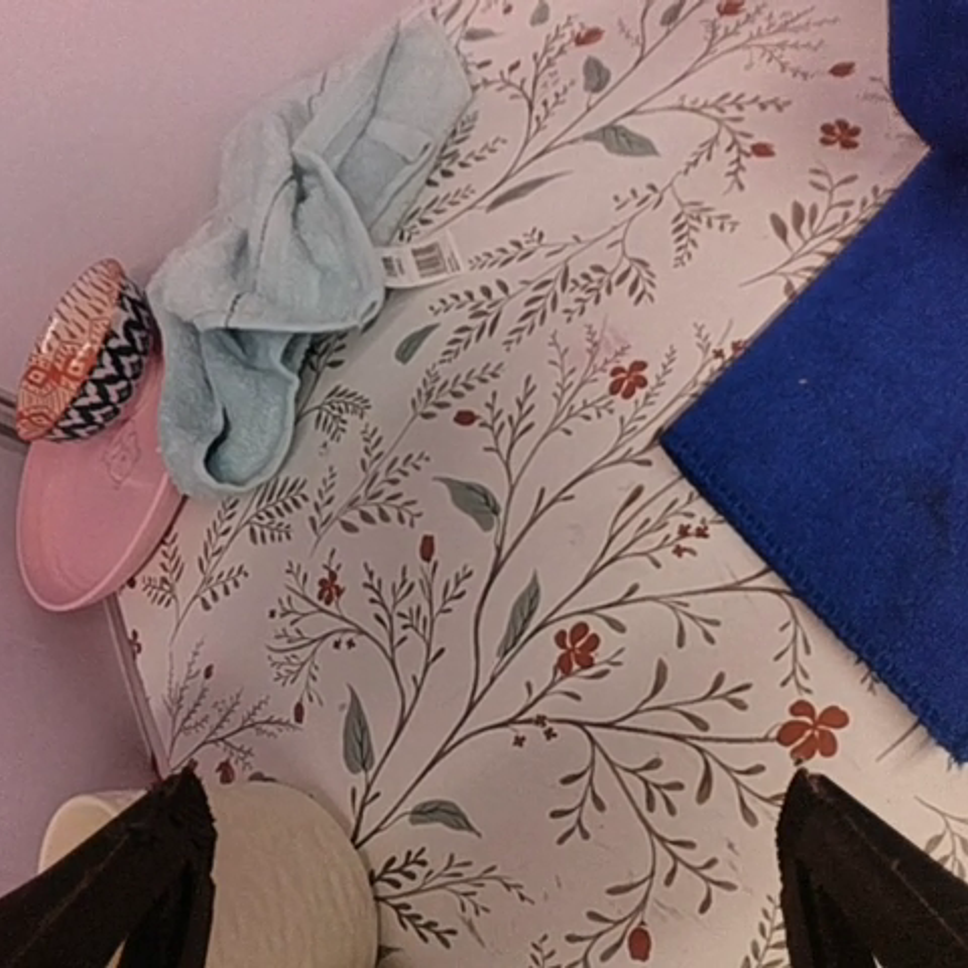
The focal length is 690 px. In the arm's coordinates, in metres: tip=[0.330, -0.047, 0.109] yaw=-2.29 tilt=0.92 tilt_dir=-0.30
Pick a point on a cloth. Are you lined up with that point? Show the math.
Cloth: pixel (327, 166)
Where the gripper would land if it went straight down: (671, 774)
Offset right in the image ≈ -0.123 m
Offset up in the image ≈ 0.255 m
Image right, in the arm's axes = (cos(yaw), sin(yaw)) = (cos(-2.29), sin(-2.29)) = (-0.659, -0.752)
Image up, in the arm's axes = (-sin(yaw), cos(yaw)) = (0.752, -0.659)
Move = offset right * image right + offset up * image up = -0.123 * (-0.659, -0.752) + 0.255 * (0.752, -0.659) = (0.273, -0.076) m
New position = tip + move = (0.330, -0.047) + (0.273, -0.076) = (0.603, -0.123) m
Distance to move = sqrt(0.273^2 + (-0.076)^2) = 0.283 m
Lined up (within 0.02 m)? 0.283 >= 0.02, so no
